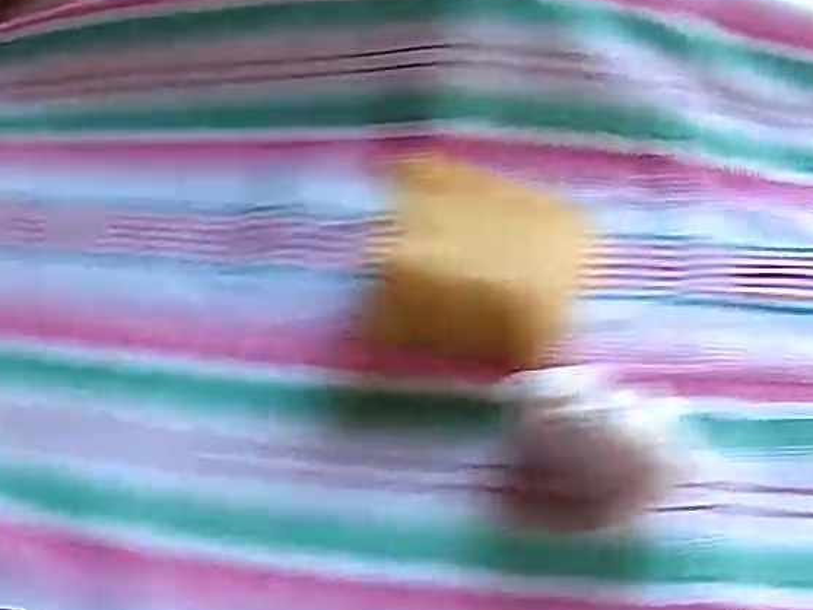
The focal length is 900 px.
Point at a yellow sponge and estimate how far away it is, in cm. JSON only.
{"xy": [478, 260], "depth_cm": 26.5}
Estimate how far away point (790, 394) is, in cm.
26.5
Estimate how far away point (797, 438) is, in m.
0.255
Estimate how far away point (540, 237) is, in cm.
27.6
